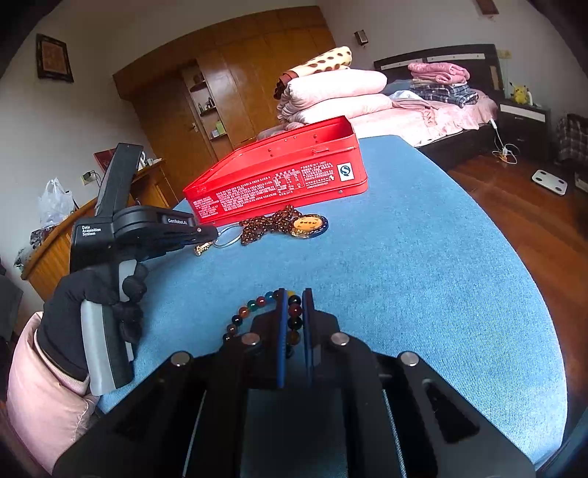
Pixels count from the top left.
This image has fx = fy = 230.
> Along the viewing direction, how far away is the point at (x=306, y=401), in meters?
0.092 meters
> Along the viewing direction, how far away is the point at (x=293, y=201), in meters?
0.272 meters
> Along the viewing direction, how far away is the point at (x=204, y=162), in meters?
3.636 meters
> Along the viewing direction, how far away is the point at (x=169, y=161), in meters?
3.413 meters
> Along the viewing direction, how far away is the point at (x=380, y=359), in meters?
0.069 meters
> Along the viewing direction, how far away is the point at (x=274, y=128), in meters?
1.866 meters
